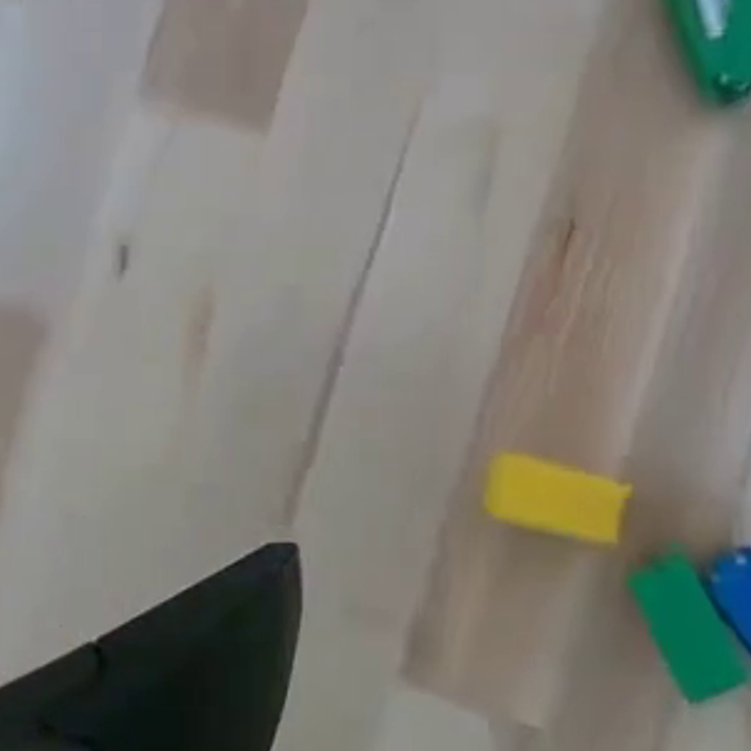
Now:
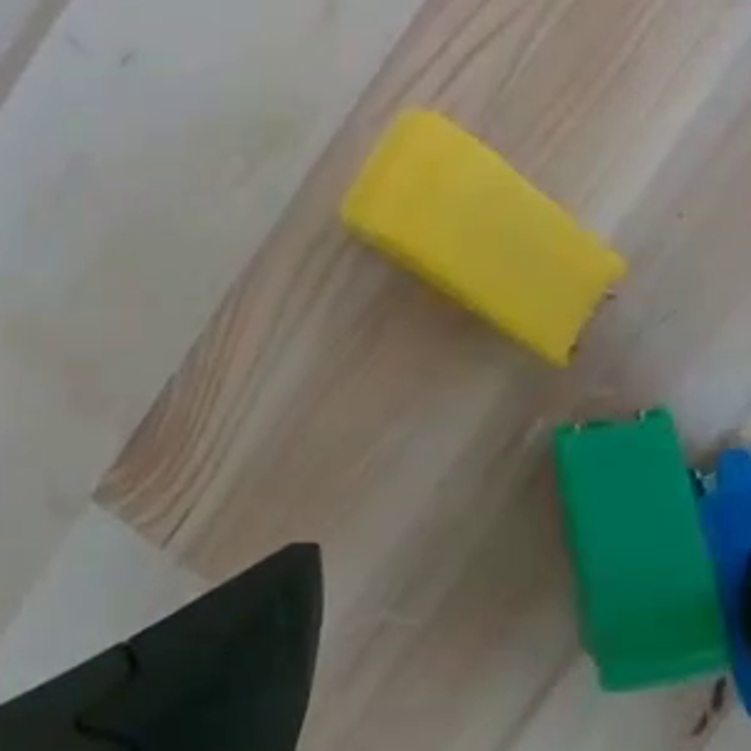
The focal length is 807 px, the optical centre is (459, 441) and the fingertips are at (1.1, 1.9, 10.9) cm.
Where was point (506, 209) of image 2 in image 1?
[563, 485]
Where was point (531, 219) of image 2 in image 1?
[575, 485]
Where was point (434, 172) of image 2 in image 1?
[521, 482]
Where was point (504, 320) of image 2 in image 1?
[579, 534]
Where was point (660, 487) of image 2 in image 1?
[689, 598]
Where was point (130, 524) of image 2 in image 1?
[424, 686]
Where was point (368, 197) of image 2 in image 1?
[494, 505]
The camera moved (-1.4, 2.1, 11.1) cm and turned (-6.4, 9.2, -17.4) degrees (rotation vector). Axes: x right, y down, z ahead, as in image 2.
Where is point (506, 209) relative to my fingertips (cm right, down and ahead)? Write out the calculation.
Match in image 1: (563, 485)
Lens distortion: small
Corrected for the turn = (563, 485) rotated by (6.4, -9.2, 17.4) degrees = (430, 405)
Parallax in y = 405 - 209 = 196 px
Pixels from centre = 405 - 441 = -36 px
Depth = (focal length × move down - pixels from centre × move ahead) / parallax = (807 × 2.1 - (-36) × 11.1) / 196 = (1694.7 - (-399.6)) / 196 = 2094.3 / 196 = 10.7 cm
Right of the camera = (x - centre x) × depth / focal length = (506 - 459) × 10.7 / 807 = 0.6 cm
Down from the camera = (y - centre y) × depth / focal length = (209 - 441) × 10.7 / 807 = -3.1 cm
Offset = (right, down, depth) - fingertips = (0.6, -3.1, 10.7) - (1.1, 1.9, 10.9) = (-0.5, -5.0, -0.2) cm
If I closed now, would that point be between the fingertips? no
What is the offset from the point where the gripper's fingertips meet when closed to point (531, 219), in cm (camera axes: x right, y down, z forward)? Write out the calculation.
Match in image 1: (575, 485)
Lens distortion: small
Corrected for the turn = (575, 485) rotated by (6.4, -9.2, 17.4) degrees = (442, 409)
Parallax in y = 409 - 219 = 190 px
Pixels from centre = 409 - 441 = -32 px
Depth = (focal length × move down - pixels from centre × move ahead) / parallax = (807 × 2.1 - (-32) × 11.1) / 190 = (1694.7 - (-355.2)) / 190 = 2049.9 / 190 = 10.8 cm
Right of the camera = (x - centre x) × depth / focal length = (531 - 459) × 10.8 / 807 = 1.0 cm
Down from the camera = (y - centre y) × depth / focal length = (219 - 441) × 10.8 / 807 = -3.0 cm
Offset = (right, down, depth) - fingertips = (1.0, -3.0, 10.8) - (1.1, 1.9, 10.9) = (-0.1, -4.9, -0.1) cm
If I closed now, would that point be between the fingertips? no
